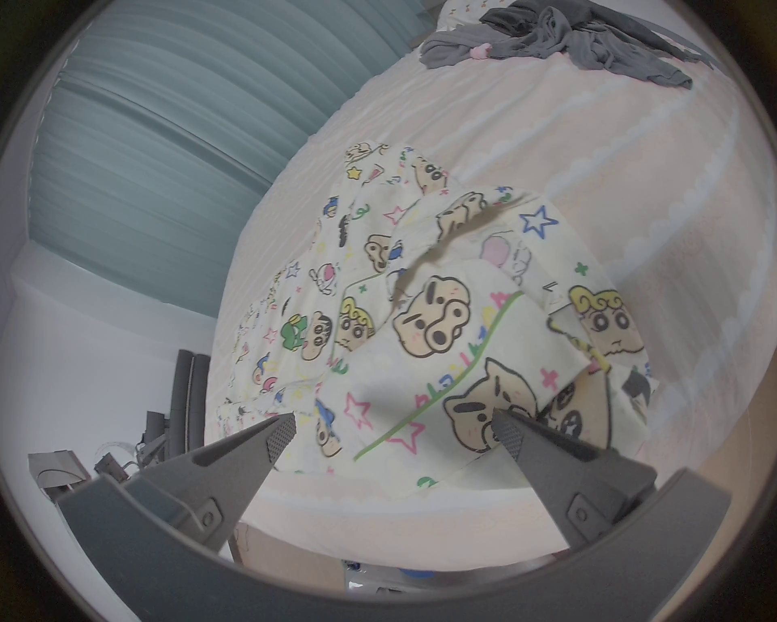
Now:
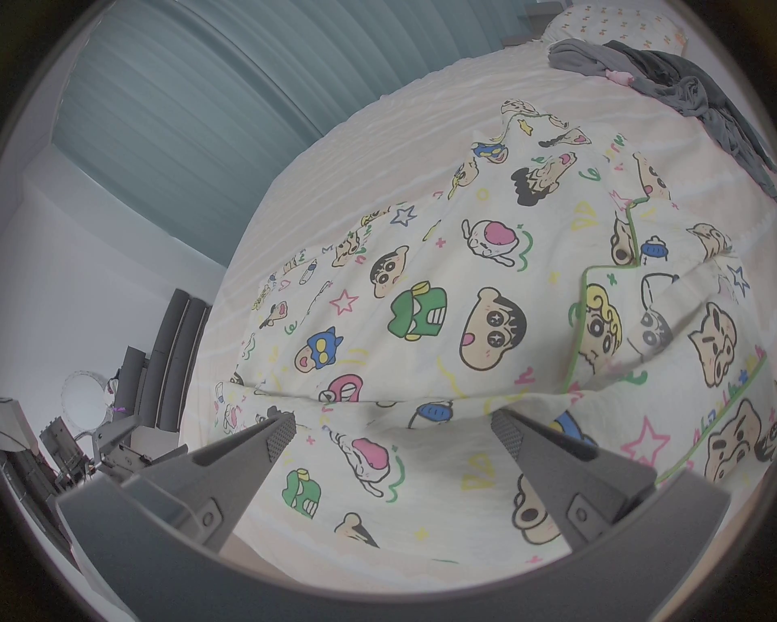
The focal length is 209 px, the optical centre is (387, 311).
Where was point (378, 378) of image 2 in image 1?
[281, 375]
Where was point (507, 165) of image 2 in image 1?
[336, 216]
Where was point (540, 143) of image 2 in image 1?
[363, 184]
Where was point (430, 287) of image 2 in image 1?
[301, 317]
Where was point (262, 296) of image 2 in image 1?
[237, 341]
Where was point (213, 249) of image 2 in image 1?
[207, 307]
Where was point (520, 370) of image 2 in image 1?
[328, 357]
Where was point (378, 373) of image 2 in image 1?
[282, 373]
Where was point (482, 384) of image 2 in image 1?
[310, 368]
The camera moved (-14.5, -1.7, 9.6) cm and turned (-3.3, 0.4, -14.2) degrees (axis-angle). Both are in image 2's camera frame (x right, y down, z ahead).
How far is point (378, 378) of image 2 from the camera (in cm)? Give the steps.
Same point in image 1: (281, 375)
Lens distortion: too large to triangulate
Depth by eye ≈ 15.0 cm
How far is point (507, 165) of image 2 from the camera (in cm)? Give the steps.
Same point in image 1: (336, 216)
Lens distortion: too large to triangulate
Depth by eye ≈ 15.5 cm
